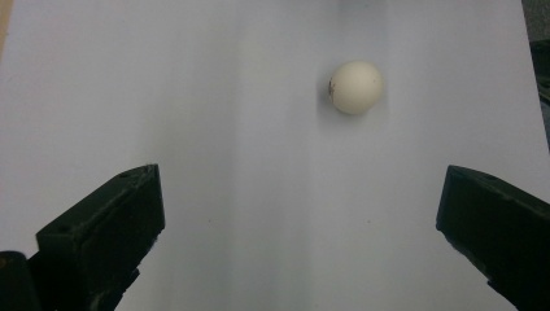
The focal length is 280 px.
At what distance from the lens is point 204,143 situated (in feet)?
0.829

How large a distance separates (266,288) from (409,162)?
0.492ft

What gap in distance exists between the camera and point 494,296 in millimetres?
196

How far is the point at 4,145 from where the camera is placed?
287 mm

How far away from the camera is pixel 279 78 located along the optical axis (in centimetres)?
25.3

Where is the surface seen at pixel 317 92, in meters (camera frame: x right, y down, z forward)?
(0.036, -0.055, 0.245)

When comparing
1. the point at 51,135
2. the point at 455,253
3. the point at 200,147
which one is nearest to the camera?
the point at 455,253

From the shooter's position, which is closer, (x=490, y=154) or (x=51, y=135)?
(x=490, y=154)

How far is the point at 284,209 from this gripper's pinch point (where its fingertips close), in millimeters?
122

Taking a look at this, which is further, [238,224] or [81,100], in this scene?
[81,100]

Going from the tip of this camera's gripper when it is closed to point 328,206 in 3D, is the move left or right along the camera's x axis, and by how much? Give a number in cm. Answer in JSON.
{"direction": "right", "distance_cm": 3.3}

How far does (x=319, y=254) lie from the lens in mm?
219

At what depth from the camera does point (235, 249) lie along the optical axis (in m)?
0.230

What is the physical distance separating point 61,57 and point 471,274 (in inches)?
16.75

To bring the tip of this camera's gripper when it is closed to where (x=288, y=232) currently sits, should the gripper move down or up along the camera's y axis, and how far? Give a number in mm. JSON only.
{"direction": "down", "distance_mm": 54}

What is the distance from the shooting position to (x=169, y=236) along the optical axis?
24.1 centimetres

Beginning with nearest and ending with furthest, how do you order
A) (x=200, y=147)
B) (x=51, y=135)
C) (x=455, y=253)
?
(x=455, y=253)
(x=200, y=147)
(x=51, y=135)

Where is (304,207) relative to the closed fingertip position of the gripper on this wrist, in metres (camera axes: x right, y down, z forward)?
(0.014, 0.035, 0.114)

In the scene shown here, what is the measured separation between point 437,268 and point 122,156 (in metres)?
0.281

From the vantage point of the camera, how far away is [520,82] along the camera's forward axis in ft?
0.718

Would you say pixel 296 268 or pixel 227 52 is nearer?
pixel 296 268

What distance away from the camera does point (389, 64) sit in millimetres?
239

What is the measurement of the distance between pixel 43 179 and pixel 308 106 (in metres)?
0.264

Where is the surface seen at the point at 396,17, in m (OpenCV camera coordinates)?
(0.106, -0.122, 0.246)

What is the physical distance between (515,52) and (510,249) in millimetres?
234

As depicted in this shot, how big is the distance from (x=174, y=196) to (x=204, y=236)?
0.045m

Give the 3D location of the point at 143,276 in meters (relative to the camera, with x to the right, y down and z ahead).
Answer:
(-0.112, 0.103, 0.238)
